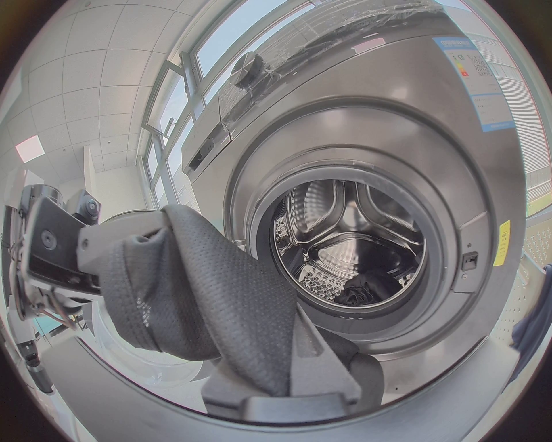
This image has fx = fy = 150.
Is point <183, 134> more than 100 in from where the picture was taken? no
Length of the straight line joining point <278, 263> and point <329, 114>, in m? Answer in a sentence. The distance from point <278, 263> to point <329, 114> is 0.31 m.
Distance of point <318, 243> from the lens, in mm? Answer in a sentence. From the lens, point <318, 243> is about 536 mm away.
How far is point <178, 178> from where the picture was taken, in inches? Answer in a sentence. In this image, the depth of point <178, 178> is roughly 80 in.
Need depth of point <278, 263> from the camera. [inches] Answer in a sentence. Point <278, 263> is at a depth of 14 in.
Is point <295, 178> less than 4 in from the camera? no
